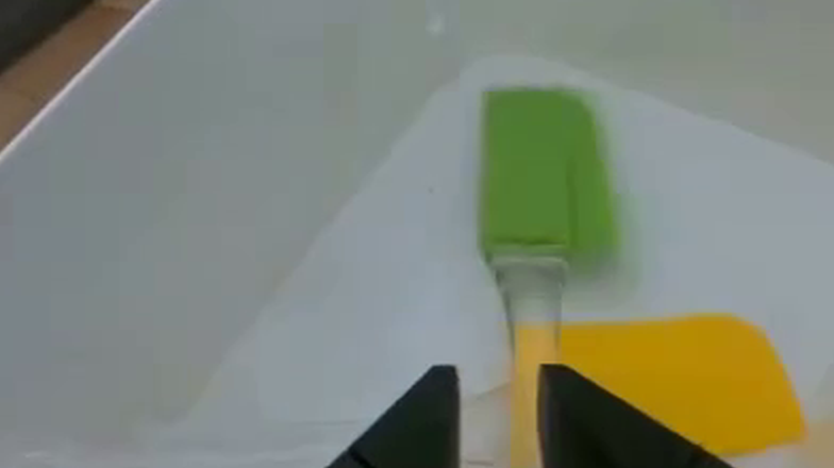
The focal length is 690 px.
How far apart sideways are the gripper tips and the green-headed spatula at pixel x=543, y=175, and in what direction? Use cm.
1.7 centimeters right.
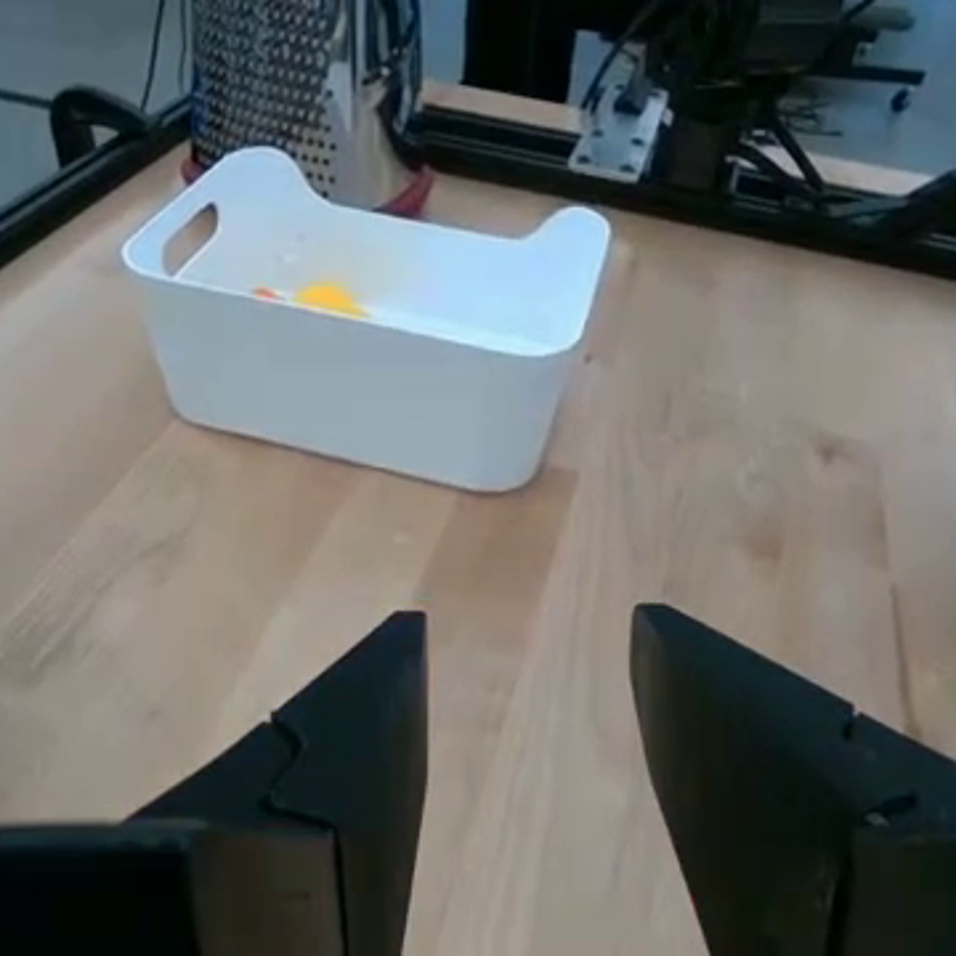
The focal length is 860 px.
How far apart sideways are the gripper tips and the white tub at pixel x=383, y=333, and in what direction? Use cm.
3.4 centimeters left.
